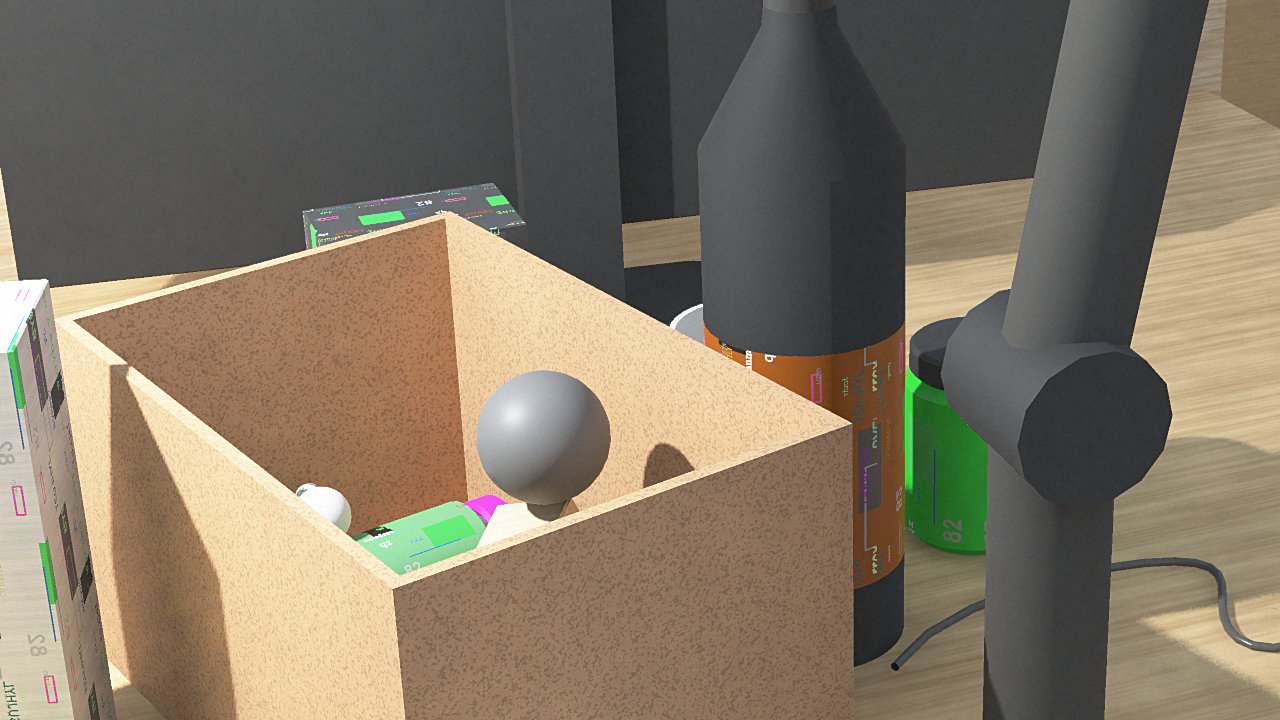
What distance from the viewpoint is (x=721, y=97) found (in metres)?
1.36

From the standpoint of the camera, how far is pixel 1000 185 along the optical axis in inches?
63.63

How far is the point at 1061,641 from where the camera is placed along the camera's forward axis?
2.880 ft

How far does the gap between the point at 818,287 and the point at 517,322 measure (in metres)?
0.17

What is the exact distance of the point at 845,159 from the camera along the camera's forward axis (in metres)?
0.97

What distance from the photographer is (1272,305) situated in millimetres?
1412

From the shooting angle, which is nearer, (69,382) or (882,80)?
(69,382)

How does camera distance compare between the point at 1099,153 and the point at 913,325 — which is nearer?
the point at 1099,153

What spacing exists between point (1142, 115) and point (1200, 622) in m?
0.36

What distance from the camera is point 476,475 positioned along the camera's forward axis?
3.836ft

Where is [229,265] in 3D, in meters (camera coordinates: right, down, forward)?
(-0.231, -0.053, 1.338)

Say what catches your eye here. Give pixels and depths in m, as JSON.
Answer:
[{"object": "bottle", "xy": [817, 266], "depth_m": 0.980}, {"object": "ball", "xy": [543, 437], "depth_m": 0.952}]

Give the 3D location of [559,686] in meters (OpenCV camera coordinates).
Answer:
(-0.029, 0.118, 0.860)

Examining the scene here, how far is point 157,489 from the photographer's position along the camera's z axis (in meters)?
0.97

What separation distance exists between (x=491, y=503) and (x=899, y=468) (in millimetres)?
188

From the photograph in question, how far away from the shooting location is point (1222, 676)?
3.426ft

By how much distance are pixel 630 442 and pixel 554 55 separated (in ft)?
1.10

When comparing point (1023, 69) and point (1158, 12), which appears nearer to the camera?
point (1158, 12)
